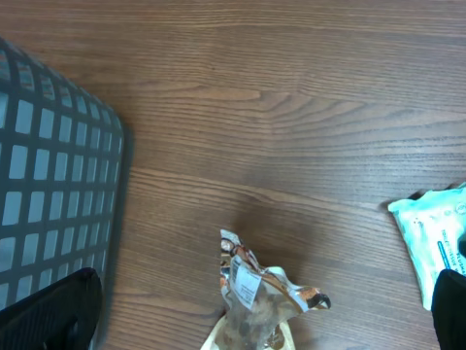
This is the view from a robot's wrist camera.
**How should the TCP move, along its own three axes, to reach the brown packet at (264, 299)?**
It needs 0.002 m right, 0.165 m down and 0.147 m forward.

**Along the approach vector, what's the offset from the TCP to the teal packet at (434, 219)?**
The teal packet at (434, 219): 0.204 m.

**How far is the teal packet at (434, 219) displaced sideways from the gripper fingers?**
Something like 0.179 m right.

